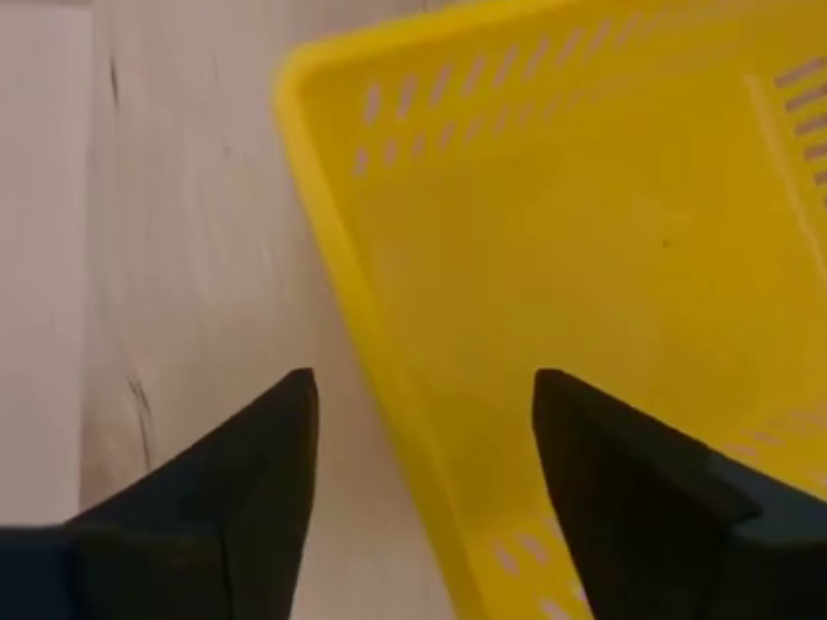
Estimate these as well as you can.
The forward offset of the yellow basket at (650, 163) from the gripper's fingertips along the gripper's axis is 7 cm.
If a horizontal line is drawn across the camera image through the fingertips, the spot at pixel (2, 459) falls below it.
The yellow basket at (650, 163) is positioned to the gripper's right.
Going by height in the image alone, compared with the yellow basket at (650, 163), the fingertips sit lower.
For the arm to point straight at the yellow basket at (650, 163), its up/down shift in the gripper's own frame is 3 cm up.
